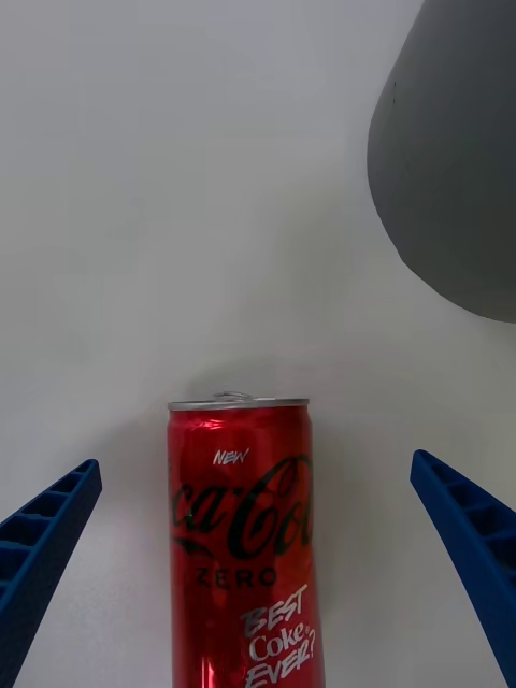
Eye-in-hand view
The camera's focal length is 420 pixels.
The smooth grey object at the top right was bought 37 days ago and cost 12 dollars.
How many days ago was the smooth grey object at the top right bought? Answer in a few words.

37 days ago

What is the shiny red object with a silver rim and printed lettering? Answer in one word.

Can

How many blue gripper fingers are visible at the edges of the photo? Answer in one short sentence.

There are two blue gripper fingers.

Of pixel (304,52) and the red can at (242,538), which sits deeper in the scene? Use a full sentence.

Checking pixel (304,52) against the red can at (242,538), the farther from the camera turns out to be pixel (304,52).

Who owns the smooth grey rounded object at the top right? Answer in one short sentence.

I can't tell from the photo who owns it.

